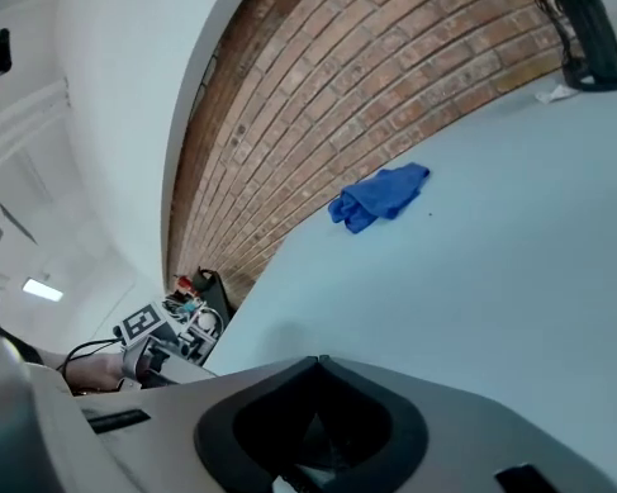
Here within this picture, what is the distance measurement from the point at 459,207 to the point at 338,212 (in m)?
0.217

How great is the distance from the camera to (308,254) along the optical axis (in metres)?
0.477

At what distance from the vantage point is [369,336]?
0.558 ft

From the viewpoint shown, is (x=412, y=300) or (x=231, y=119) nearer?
(x=412, y=300)

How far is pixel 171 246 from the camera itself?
5.786 ft

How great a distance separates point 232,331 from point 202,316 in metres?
1.157

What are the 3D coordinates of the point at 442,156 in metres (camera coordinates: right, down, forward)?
(0.261, -0.183, 0.313)

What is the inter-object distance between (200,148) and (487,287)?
1.056 m

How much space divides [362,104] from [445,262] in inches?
20.38

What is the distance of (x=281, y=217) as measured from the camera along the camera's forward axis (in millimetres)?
892

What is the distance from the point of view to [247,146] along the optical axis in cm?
70.6

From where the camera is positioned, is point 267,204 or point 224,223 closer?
point 267,204

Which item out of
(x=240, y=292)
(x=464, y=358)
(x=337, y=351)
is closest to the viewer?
(x=464, y=358)

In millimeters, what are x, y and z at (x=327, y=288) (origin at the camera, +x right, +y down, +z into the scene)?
(30, 66, 297)

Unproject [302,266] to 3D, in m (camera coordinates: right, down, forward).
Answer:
(-0.015, 0.048, 0.450)

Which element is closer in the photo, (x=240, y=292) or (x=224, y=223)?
(x=224, y=223)

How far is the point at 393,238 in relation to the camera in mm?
257

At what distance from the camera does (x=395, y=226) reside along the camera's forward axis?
0.274 m

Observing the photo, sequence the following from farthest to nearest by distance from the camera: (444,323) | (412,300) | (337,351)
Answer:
(337,351), (412,300), (444,323)

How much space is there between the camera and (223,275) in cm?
167.4

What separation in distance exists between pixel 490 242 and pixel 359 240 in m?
0.213

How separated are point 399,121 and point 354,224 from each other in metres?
0.363

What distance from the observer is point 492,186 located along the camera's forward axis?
0.169 metres
